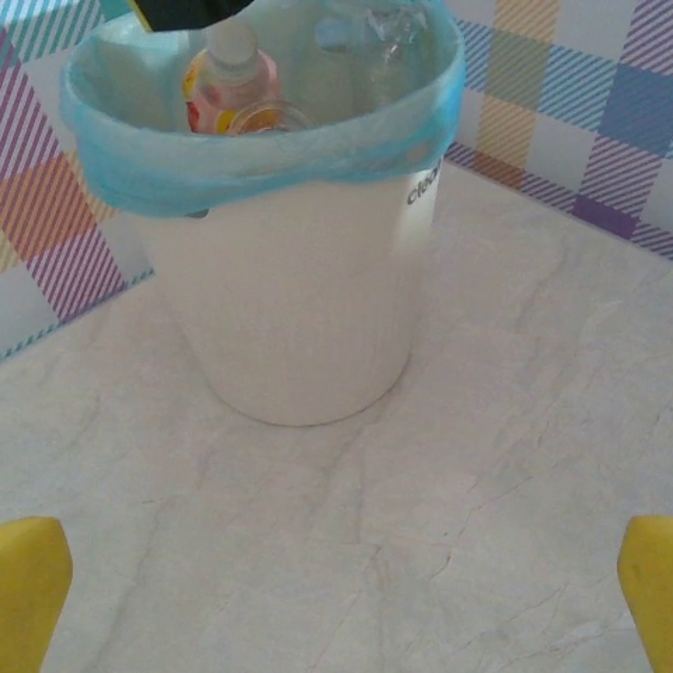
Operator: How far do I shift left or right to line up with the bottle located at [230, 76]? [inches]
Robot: 2.7 inches left
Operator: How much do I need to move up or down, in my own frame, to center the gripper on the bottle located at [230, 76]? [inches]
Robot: 2.7 inches up
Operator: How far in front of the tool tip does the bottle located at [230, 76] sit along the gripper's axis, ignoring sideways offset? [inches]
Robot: 12.3 inches
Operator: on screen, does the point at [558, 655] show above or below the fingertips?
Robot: below
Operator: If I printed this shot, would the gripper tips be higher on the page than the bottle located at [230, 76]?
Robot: no
